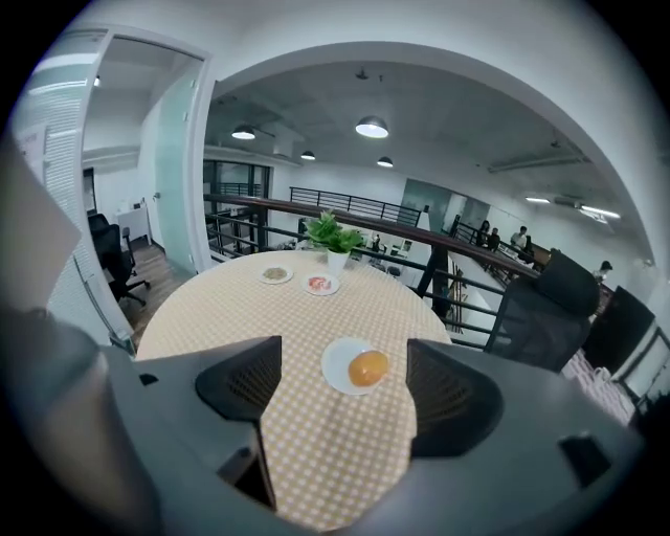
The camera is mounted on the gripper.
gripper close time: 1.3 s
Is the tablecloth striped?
No, it's checked.

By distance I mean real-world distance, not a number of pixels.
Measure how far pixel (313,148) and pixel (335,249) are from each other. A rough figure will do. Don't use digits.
two hundred eighty-one inches

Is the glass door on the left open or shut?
Open

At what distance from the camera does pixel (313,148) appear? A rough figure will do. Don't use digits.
two hundred twenty-seven inches

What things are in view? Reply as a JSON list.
["round table", "checked tablecloth", "plates", "potted plant", "office chairs", "railing", "ceiling lamps", "glass door", "people", "gripper"]

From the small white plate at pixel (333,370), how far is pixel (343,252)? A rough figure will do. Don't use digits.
nineteen inches

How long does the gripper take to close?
The gripper takes 1.3 s to close.

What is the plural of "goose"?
Geese

